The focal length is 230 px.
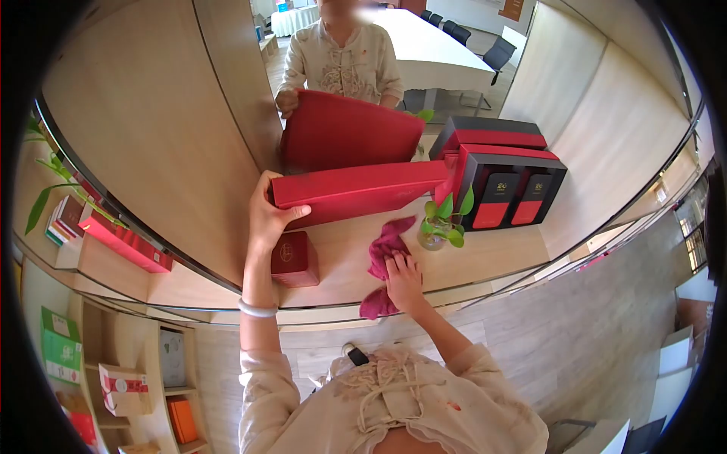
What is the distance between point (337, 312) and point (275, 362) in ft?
2.99

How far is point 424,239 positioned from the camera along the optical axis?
59.5 cm

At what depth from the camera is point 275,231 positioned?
0.33 m

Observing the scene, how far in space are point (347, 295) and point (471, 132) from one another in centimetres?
49.9

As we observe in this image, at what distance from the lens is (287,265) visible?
45.5 cm

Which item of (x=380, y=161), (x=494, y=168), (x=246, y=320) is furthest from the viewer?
(x=380, y=161)

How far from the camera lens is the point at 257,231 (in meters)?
0.32

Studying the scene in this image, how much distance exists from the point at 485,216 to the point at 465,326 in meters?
1.18

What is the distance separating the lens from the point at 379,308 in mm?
516

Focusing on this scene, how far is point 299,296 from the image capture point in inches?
20.75

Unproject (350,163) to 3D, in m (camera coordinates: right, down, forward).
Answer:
(-0.049, -0.169, 0.605)

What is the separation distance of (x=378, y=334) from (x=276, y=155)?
1144 millimetres

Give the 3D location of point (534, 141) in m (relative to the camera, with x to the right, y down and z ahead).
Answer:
(0.481, -0.247, 0.520)

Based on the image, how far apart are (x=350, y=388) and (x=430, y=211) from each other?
0.35 meters

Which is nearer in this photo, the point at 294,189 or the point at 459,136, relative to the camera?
the point at 294,189

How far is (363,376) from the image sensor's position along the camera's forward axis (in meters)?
0.29

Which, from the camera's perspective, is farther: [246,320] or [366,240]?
[366,240]

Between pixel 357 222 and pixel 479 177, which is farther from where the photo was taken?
pixel 357 222

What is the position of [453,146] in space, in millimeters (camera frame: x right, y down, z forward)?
(205, -194, 514)

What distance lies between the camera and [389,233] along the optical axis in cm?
58.0

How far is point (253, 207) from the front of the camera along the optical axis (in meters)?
0.32

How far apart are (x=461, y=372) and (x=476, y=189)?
0.42m

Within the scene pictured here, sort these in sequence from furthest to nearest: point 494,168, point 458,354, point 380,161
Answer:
point 380,161 → point 494,168 → point 458,354
